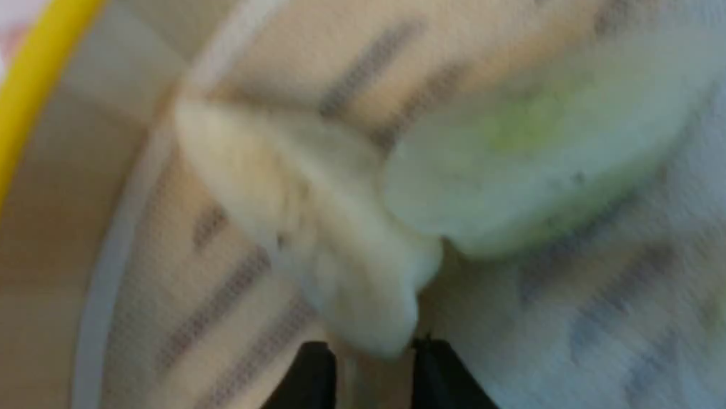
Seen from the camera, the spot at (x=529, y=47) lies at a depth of 12.2 centimetres.
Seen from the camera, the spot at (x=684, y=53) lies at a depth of 11.7 centimetres.
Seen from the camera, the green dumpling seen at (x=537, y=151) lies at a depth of 11.2 centimetres.
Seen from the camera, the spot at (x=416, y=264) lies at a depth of 10.9 centimetres.
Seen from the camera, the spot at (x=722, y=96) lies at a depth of 11.8 centimetres.
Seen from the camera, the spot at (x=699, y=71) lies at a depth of 11.7 centimetres.
